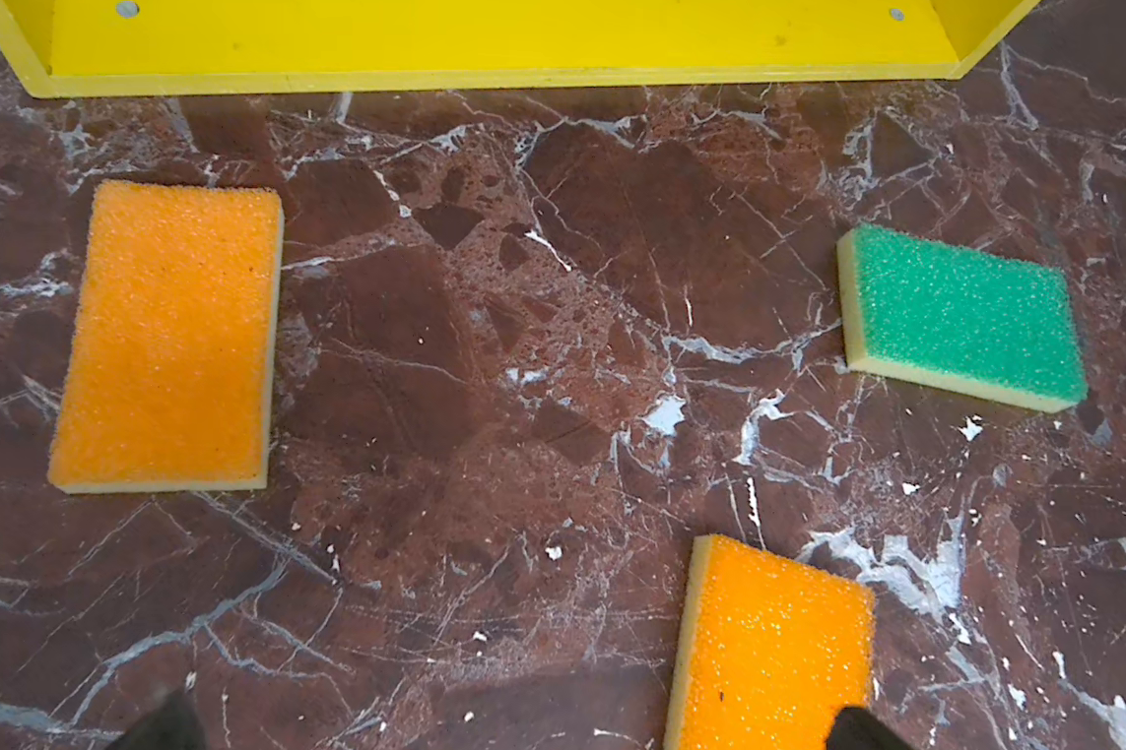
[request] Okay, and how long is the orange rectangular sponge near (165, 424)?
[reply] 0.116m
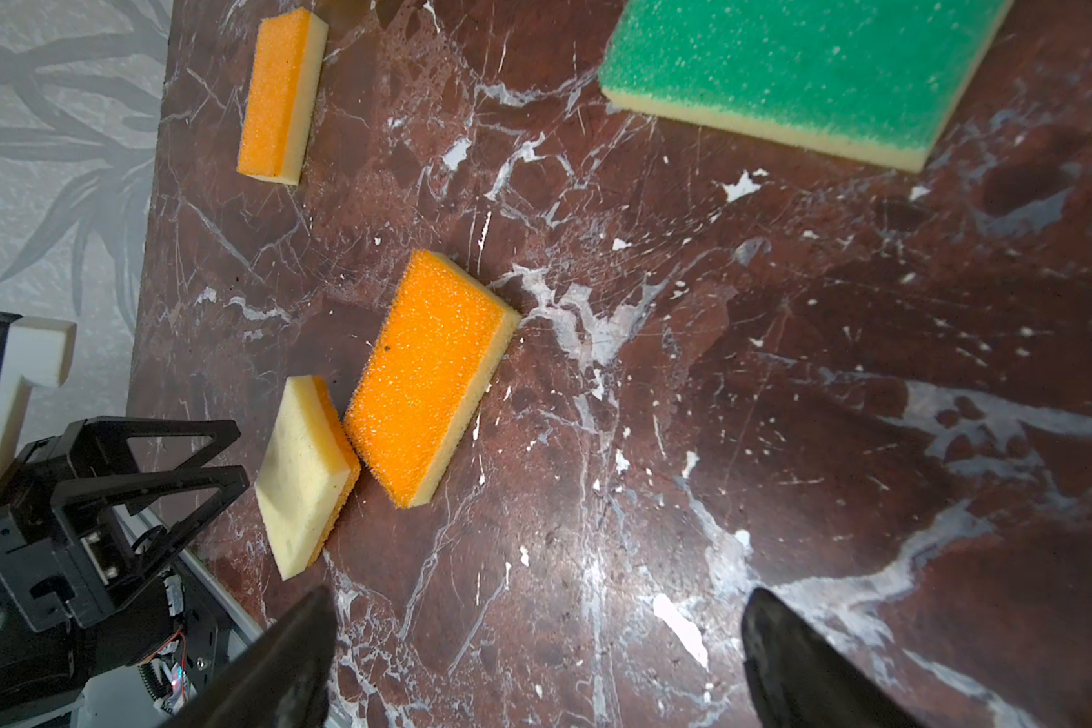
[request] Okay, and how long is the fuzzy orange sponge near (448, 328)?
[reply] 0.116m
